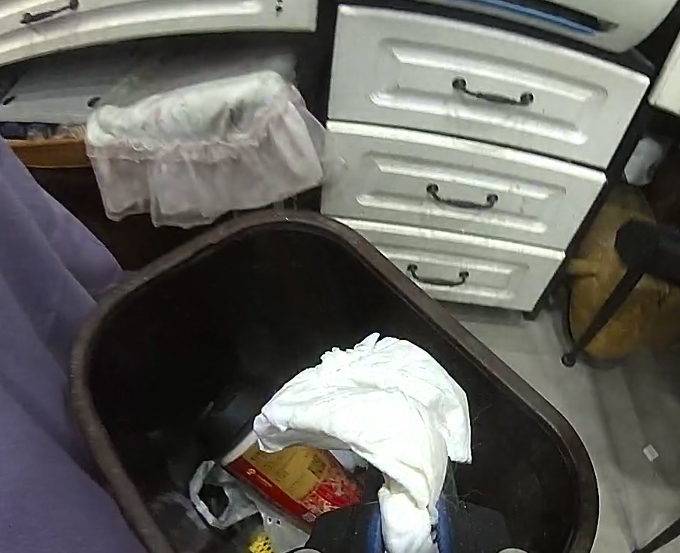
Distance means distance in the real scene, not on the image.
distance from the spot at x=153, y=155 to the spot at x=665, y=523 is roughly 1.112 m
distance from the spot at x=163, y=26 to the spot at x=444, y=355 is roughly 0.568 m
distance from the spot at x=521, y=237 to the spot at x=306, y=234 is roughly 0.538 m
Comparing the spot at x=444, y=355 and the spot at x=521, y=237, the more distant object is the spot at x=521, y=237.
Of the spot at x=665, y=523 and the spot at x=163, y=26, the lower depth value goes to the spot at x=163, y=26.
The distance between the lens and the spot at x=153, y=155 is 0.646 m.
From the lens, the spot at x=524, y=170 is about 0.650 m away.
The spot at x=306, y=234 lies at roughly 0.324 m from the camera.
